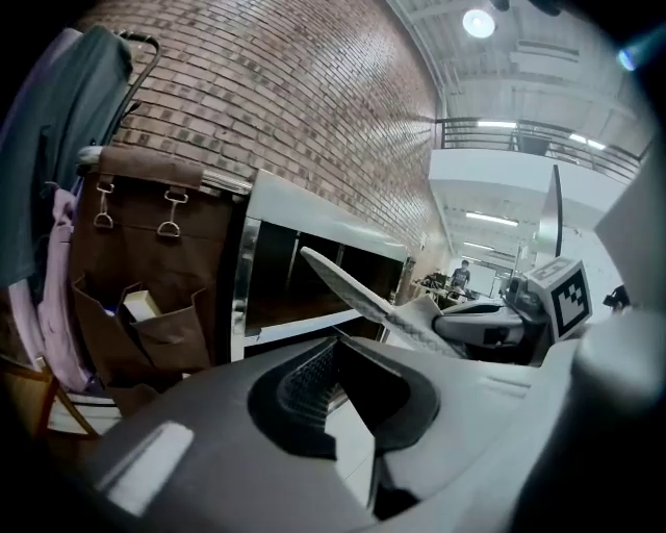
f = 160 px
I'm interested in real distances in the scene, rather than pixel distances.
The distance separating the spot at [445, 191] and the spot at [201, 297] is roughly 3660 millimetres.
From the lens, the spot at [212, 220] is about 203 millimetres away.
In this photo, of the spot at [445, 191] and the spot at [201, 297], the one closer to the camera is the spot at [201, 297].
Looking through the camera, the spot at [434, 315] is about 168 millimetres away.
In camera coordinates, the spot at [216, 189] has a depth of 189 millimetres.
